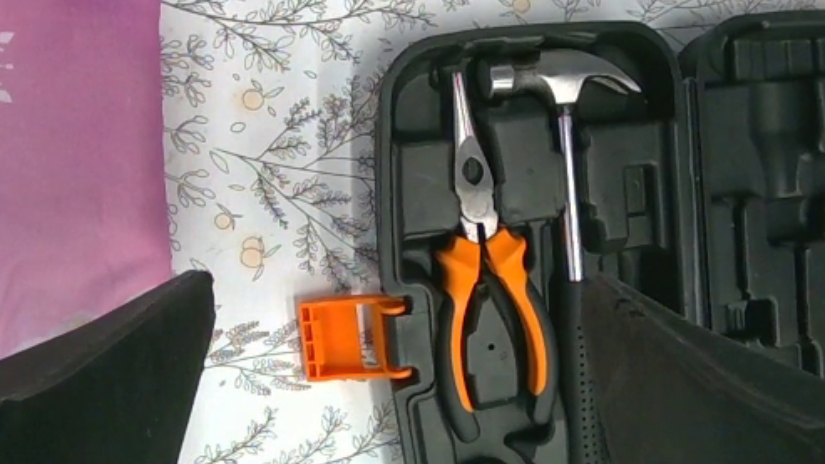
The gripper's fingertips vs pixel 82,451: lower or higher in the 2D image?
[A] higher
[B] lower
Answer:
A
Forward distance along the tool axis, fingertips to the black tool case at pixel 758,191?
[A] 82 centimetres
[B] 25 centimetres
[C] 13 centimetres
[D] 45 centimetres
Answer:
C
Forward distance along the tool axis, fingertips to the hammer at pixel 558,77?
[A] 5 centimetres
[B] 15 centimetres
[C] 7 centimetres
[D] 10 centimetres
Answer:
B
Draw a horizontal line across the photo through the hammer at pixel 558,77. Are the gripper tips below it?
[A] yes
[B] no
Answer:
A
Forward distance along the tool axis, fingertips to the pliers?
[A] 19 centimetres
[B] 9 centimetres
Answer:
B
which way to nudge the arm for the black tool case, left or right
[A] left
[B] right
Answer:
B
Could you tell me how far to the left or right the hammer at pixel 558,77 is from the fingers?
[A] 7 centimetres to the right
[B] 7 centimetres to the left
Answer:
A
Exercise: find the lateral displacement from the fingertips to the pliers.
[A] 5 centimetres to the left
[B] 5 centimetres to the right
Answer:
B
